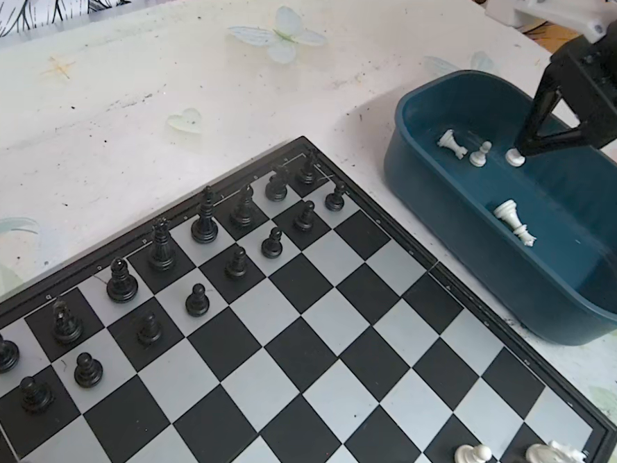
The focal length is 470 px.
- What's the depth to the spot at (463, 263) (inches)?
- 16.3 inches
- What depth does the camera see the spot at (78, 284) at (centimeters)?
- 30.2 centimeters
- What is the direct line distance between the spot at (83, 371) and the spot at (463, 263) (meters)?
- 0.307 meters
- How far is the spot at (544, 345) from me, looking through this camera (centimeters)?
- 39.4 centimeters
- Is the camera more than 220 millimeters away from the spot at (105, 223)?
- yes
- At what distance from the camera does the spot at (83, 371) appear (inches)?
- 10.5 inches
